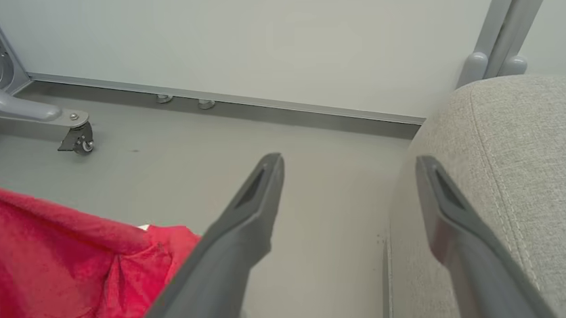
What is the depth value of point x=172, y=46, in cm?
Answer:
Close to 72.5 cm.
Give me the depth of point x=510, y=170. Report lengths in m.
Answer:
It's 0.221 m away.
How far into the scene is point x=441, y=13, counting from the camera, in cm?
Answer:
Somewhere near 53.5 cm.
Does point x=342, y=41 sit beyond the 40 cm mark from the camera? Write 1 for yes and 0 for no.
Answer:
1
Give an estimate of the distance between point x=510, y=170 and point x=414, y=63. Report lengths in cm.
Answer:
About 44.0 cm apart.
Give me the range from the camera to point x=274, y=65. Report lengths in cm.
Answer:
About 69.2 cm.
